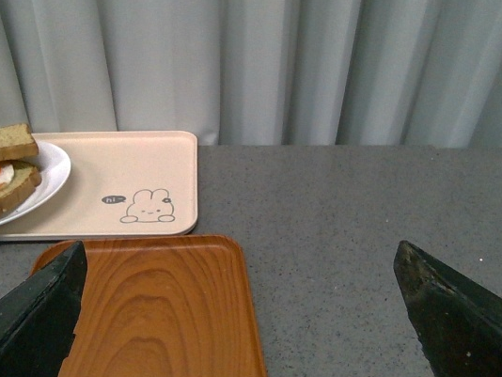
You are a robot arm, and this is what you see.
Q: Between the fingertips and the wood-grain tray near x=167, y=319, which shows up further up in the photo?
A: The fingertips are further up in the photo.
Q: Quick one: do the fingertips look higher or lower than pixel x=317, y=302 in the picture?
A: In the picture, the fingertips appear higher than pixel x=317, y=302.
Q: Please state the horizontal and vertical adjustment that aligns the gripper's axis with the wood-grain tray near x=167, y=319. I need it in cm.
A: Move the gripper 4.1 centimetres to the left and 22.8 centimetres down.
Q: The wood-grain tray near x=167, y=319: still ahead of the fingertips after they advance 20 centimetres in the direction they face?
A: no
